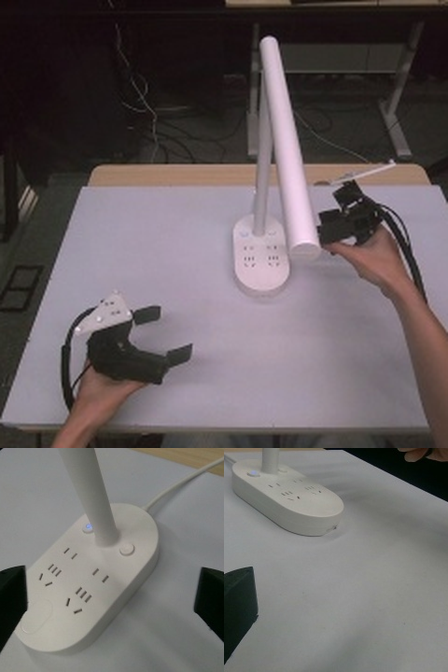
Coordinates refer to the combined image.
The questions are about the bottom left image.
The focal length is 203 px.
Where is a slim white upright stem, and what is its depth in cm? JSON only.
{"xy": [91, 490], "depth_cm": 14.8}
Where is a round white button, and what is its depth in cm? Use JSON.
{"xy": [126, 549], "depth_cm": 19.5}
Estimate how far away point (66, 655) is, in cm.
19.0
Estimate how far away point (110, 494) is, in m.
0.283
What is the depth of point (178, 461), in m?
0.277
